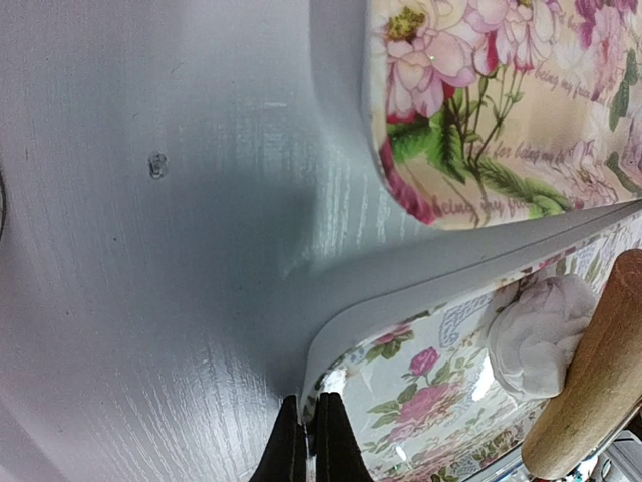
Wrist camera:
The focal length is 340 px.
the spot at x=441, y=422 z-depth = 5.7 in
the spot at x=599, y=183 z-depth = 3.7 in
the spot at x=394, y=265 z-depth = 3.4 in
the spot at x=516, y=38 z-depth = 2.6 in
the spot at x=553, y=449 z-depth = 3.7 in
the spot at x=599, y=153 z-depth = 3.9 in
